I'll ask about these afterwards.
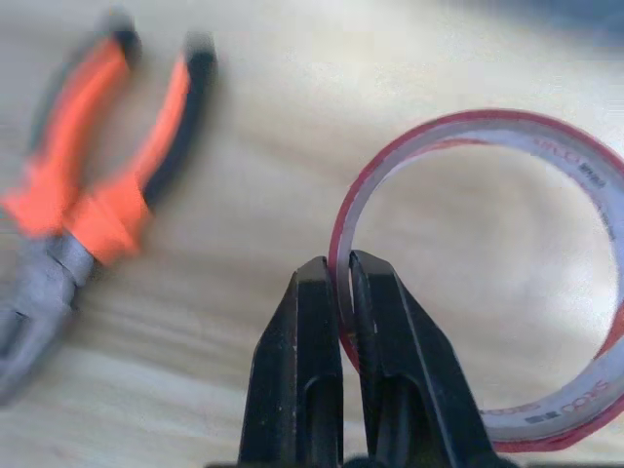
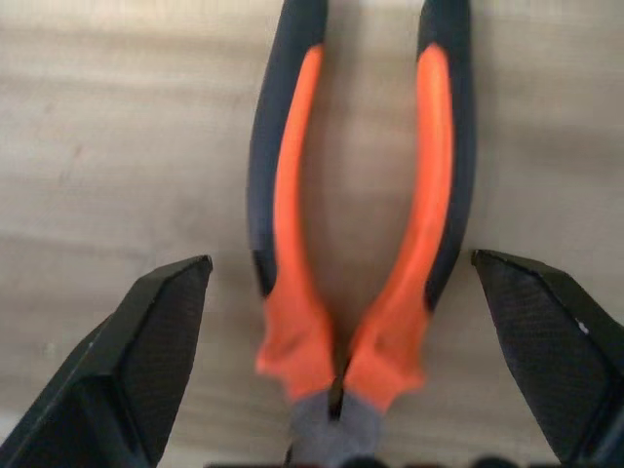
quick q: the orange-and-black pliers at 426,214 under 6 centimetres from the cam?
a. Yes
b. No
b.
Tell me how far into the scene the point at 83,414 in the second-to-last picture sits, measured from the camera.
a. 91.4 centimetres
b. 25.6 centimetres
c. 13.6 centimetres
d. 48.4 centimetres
c.
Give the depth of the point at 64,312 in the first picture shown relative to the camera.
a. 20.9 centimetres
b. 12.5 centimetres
b.
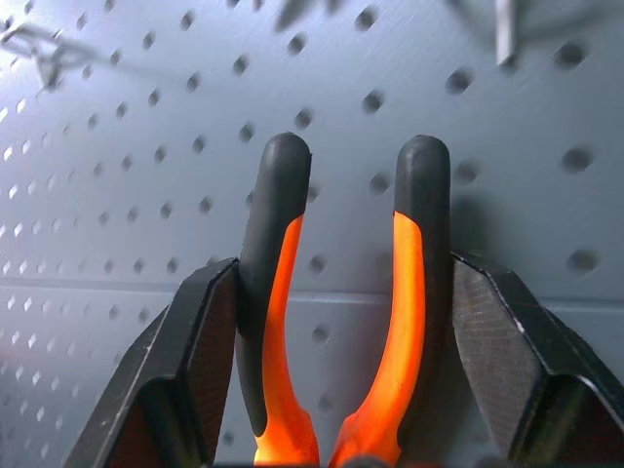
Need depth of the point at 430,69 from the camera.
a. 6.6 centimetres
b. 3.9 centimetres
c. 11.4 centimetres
c.
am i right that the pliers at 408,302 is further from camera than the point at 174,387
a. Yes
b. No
a.
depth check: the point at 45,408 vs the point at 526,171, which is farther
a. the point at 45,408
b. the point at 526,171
a.
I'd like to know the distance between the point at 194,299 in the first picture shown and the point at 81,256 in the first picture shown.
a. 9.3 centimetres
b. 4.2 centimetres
b.
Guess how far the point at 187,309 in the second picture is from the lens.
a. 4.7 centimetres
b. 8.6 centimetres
b.
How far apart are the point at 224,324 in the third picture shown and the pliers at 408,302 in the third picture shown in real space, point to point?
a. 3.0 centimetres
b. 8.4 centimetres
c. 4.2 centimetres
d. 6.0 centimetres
c.
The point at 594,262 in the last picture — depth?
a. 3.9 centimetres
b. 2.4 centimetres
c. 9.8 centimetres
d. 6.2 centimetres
c.
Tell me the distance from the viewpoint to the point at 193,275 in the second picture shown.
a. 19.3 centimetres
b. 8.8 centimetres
b.
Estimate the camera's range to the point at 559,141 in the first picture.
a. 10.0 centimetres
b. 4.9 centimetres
a.
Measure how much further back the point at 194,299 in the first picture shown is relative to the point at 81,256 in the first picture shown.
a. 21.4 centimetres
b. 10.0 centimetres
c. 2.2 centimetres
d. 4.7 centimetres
c.
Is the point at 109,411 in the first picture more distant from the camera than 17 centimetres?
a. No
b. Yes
a.
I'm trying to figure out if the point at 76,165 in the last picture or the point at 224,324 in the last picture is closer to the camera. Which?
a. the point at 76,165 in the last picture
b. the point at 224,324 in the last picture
b.
